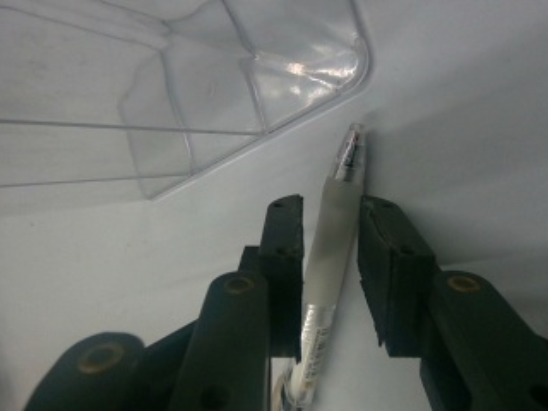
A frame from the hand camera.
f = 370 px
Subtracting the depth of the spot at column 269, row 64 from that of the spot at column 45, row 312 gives 15.8 cm.
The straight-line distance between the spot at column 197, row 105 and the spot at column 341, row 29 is 6.8 cm.
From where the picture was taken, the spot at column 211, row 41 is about 14.5 cm away.
